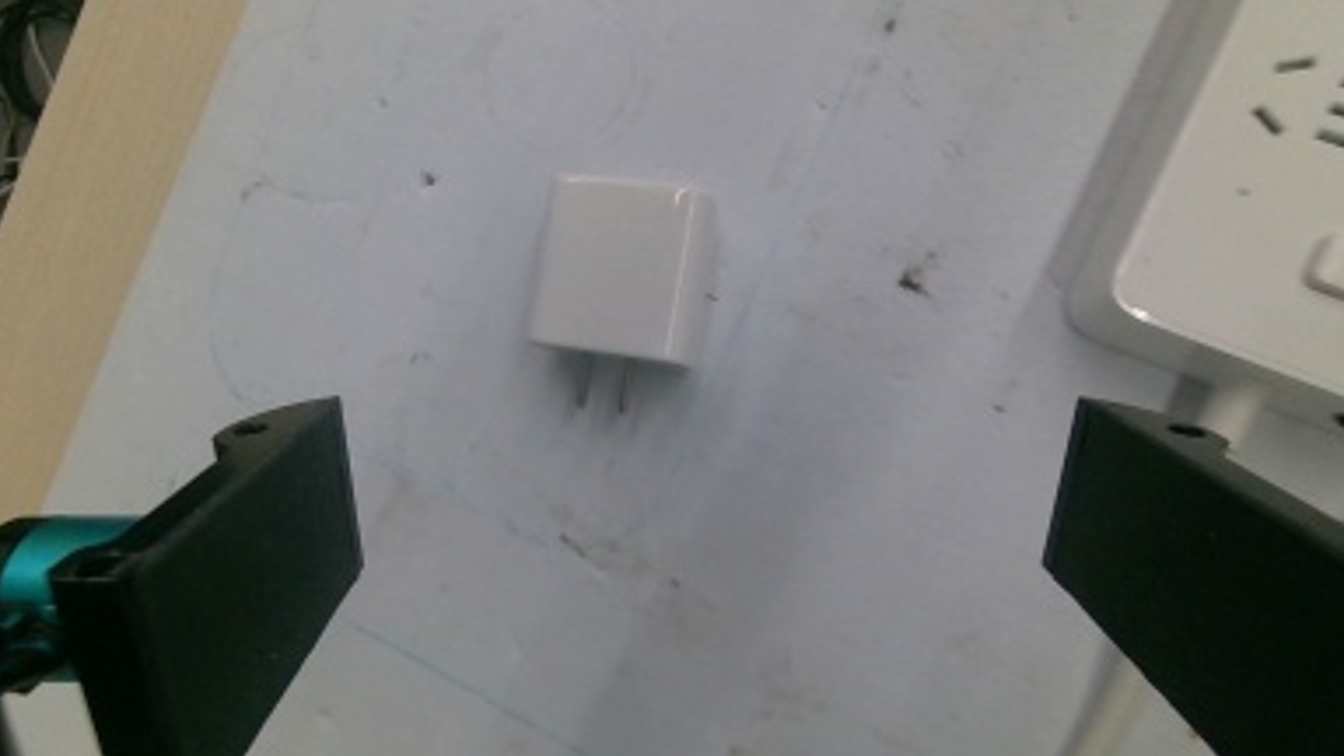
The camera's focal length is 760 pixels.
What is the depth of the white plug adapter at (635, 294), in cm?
21.8
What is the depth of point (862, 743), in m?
0.216
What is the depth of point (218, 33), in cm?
26.9
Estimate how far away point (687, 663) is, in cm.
22.7
